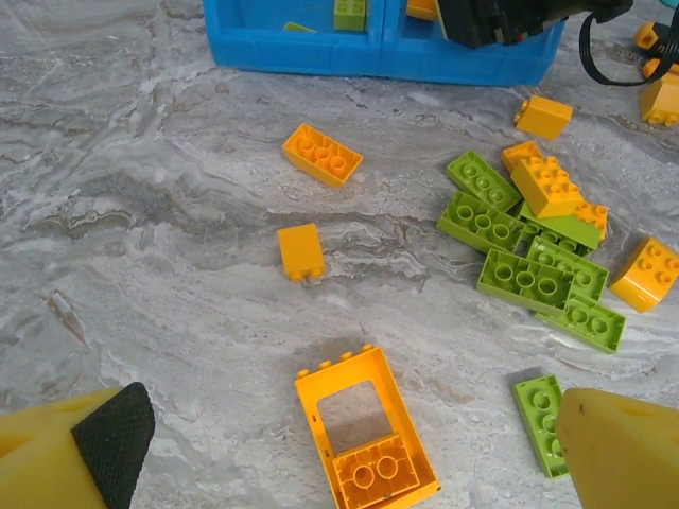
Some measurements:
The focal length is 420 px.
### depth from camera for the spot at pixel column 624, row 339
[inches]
approximately 12.8in

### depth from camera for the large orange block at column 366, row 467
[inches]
approximately 10.3in

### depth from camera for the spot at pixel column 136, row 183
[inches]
approximately 14.4in

